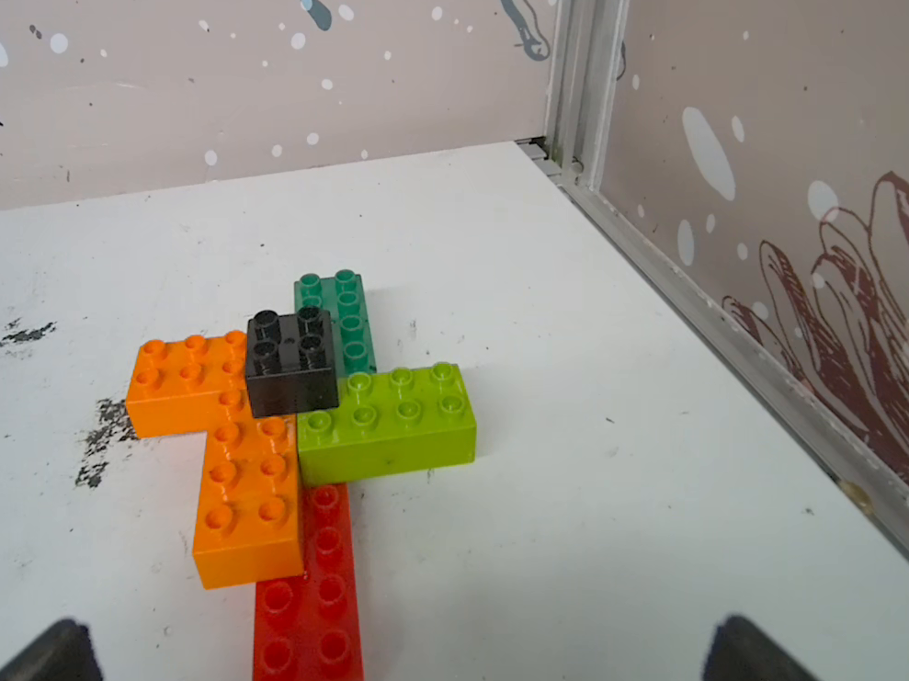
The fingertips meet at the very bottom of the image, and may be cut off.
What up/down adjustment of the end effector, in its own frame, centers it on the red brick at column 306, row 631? down: 3.1 inches
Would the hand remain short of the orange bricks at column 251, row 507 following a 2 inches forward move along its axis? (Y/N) Y
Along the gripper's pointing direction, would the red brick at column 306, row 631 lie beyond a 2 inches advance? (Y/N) Y
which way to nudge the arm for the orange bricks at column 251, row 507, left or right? left
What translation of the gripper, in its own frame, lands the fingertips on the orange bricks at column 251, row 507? left: 1.9 inches, down: 2.2 inches, forward: 3.4 inches
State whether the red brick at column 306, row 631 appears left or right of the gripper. left
